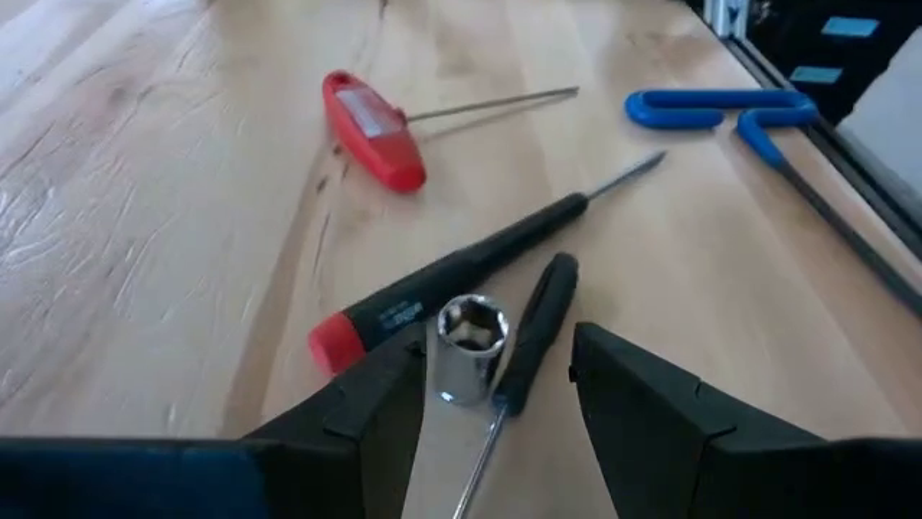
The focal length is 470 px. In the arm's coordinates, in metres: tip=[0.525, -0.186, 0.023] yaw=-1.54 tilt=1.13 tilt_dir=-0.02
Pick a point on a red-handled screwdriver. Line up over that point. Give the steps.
Red-handled screwdriver: at (366, 121)
Going straight down, the gripper lands at: (506, 347)
Offset right in the image ≈ -0.047 m
Offset up in the image ≈ 0.101 m
Image right, in the arm's axes = (cos(yaw), sin(yaw)) = (cos(-1.54), sin(-1.54)) = (0.031, -1.000)
Image up, in the arm's axes = (-sin(yaw), cos(yaw)) = (1.000, 0.031)
Move = offset right · image right + offset up · image up = -0.047 · (0.031, -1.000) + 0.101 · (1.000, 0.031) = (0.100, 0.050) m
Target = tip + move = (0.525, -0.186) + (0.100, 0.050) = (0.625, -0.136) m
Length of the move = √(0.100² + 0.050²) = 0.112 m
Lined up before the move (within 0.02 m)? 0.112 ≥ 0.02, so no
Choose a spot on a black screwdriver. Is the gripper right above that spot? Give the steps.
Black screwdriver: at (360, 326)
Going straight down, the gripper lands at: (506, 347)
Offset right in the image ≈ -0.036 m
Offset up in the image ≈ 0.009 m
Image right, in the arm's axes = (cos(yaw), sin(yaw)) = (cos(-1.54), sin(-1.54)) = (0.031, -1.000)
Image up, in the arm's axes = (-sin(yaw), cos(yaw)) = (1.000, 0.031)
Move = offset right · image right + offset up · image up = -0.036 · (0.031, -1.000) + 0.009 · (1.000, 0.031) = (0.008, 0.036) m
Target = tip + move = (0.525, -0.186) + (0.008, 0.036) = (0.533, -0.150) m
Length of the move = √(0.008² + 0.036²) = 0.037 m
Lined up (within 0.02 m)? 0.037 ≥ 0.02, so no
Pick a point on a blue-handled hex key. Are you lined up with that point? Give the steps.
Blue-handled hex key: at (660, 108)
Going straight down, the gripper lands at: (506, 347)
Offset right in the image ≈ 0.086 m
Offset up in the image ≈ 0.145 m
Image right, in the arm's axes = (cos(yaw), sin(yaw)) = (cos(-1.54), sin(-1.54)) = (0.031, -1.000)
Image up, in the arm's axes = (-sin(yaw), cos(yaw)) = (1.000, 0.031)
Move = offset right · image right + offset up · image up = 0.086 · (0.031, -1.000) + 0.145 · (1.000, 0.031) = (0.148, -0.082) m
Target = tip + move = (0.525, -0.186) + (0.148, -0.082) = (0.673, -0.268) m
Length of the move = √(0.148² + (-0.082)²) = 0.169 m
Lined up (within 0.02 m)? 0.169 ≥ 0.02, so no
